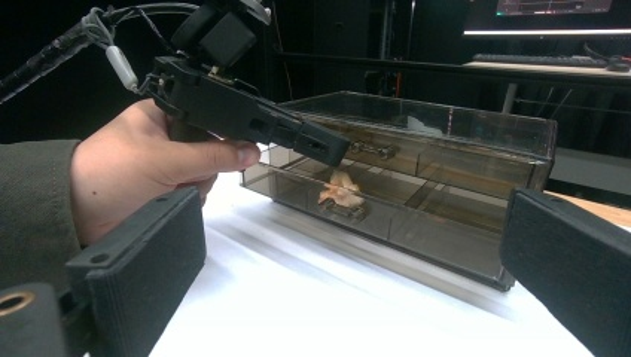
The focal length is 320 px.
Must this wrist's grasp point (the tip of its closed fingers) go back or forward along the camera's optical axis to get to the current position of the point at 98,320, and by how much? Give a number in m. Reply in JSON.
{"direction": "back", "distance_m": 0.055}

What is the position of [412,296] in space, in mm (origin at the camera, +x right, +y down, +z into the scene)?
(70, 85, 231)

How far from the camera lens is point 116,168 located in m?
0.195

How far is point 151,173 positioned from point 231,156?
5.0 cm

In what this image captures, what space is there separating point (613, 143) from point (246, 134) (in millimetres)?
2136

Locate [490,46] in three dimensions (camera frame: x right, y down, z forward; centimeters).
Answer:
(84.0, -63.0, 154.0)

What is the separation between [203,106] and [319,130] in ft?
0.265

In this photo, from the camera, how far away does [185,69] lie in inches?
7.55

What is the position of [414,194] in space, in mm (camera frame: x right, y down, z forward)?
(78, 13, 254)

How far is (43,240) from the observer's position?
178 mm

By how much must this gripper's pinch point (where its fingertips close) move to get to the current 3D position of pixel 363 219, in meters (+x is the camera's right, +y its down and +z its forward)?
(0.026, 0.023, 0.120)

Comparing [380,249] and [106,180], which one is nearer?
[106,180]

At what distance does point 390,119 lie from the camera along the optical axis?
374 mm

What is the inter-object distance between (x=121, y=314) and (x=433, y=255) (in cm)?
19.6

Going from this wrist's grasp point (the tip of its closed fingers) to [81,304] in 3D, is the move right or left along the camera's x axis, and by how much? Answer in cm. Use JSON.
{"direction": "left", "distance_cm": 5.1}

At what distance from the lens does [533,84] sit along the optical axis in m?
0.984

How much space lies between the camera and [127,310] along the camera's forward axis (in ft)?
0.199

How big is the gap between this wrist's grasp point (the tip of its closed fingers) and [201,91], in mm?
126

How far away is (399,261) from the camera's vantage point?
26.8cm

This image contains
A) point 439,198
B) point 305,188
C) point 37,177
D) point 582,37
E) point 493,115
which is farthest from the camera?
point 582,37

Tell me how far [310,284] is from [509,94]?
162.7 centimetres

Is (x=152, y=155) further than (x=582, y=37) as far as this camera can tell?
No

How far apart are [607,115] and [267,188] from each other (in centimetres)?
205.1

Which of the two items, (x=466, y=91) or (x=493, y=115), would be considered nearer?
(x=493, y=115)

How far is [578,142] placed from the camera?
1725 millimetres

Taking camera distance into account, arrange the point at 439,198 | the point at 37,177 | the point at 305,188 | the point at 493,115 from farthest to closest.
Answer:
the point at 493,115, the point at 305,188, the point at 439,198, the point at 37,177

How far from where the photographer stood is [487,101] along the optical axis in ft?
5.827
